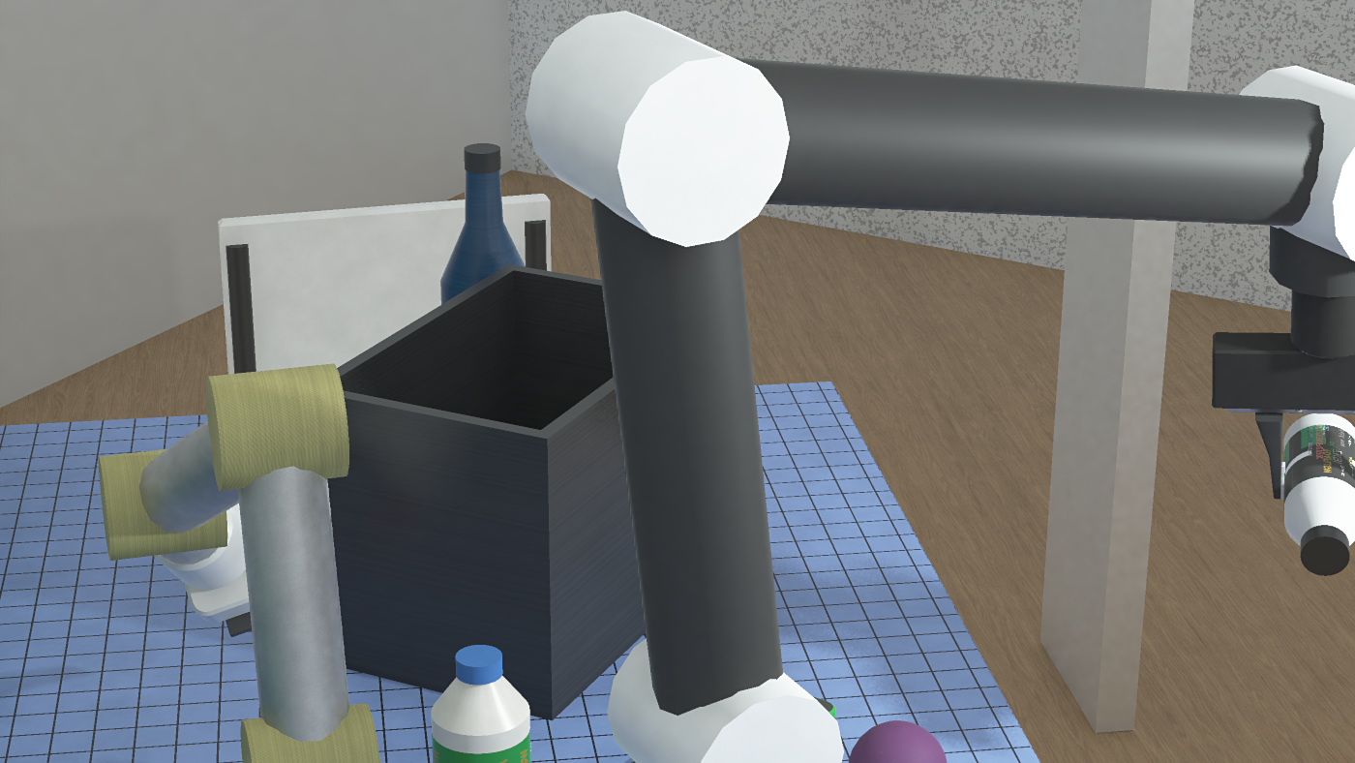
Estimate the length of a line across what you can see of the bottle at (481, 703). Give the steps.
Physical span ≈ 6.0 cm
Edges: (435, 703), (527, 703)
Apparent span = 527 − 435 = 92 px
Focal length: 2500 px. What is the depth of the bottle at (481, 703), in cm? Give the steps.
Distance from the camera = focal length × physical span ÷ apparent span = 2500 × 6.0 ÷ 92 = 163.0 cm
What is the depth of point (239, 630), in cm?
172.6
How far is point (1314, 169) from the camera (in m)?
1.442
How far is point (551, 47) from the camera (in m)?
1.294
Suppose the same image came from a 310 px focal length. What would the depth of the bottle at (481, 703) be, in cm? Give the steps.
Distance from the camera = focal length × physical span ÷ apparent span = 310 × 6.0 ÷ 92 = 20.2 cm
